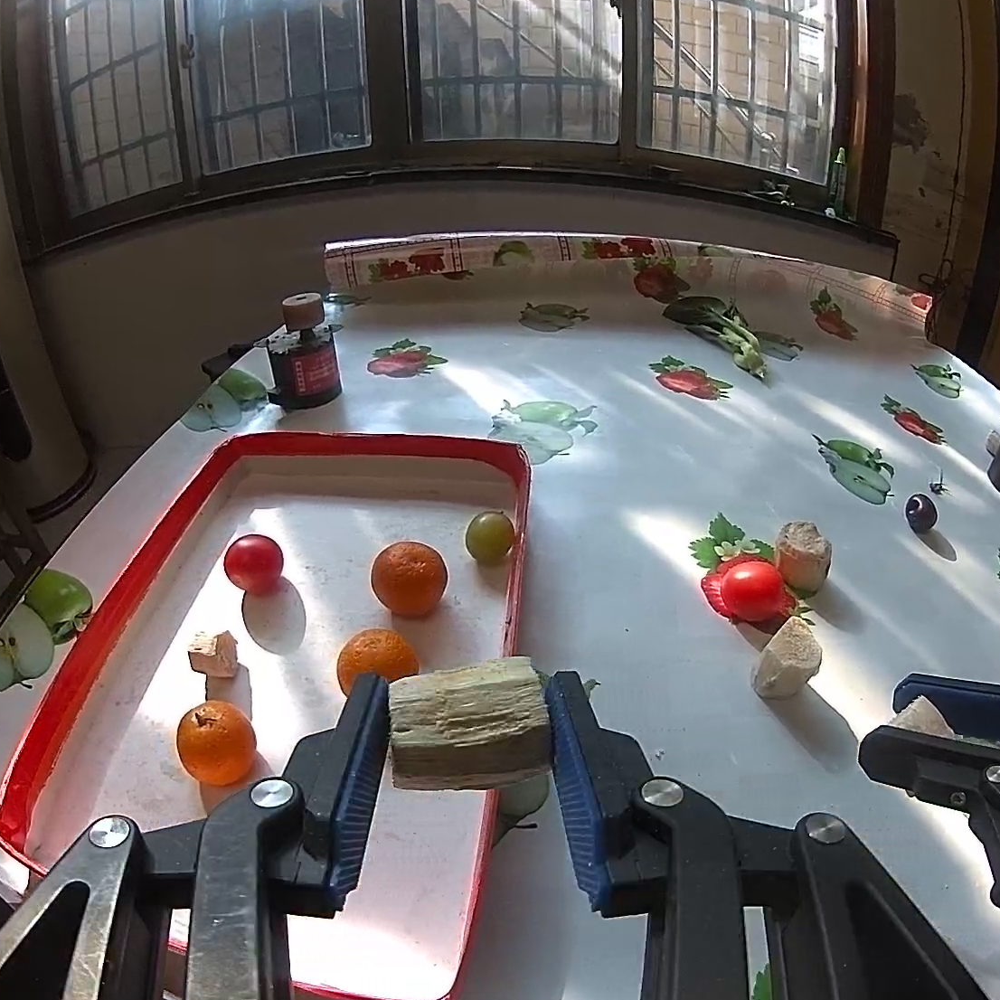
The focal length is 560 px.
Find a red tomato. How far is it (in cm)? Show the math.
Pixel: (254, 560)
Edges: (243, 590), (264, 536)
Size in pixels = √((264 - 243)² + (590 - 536)²) = 58 px
Real size ≈ 3.1 cm
Depth = focal length × real size / size in pixels = 560 × 3.1 / 58 = 29.9 cm
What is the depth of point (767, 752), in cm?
21.0
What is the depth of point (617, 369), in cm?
49.0
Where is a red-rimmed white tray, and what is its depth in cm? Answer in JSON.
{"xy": [98, 743], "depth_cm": 21.5}
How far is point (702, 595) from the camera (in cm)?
28.2
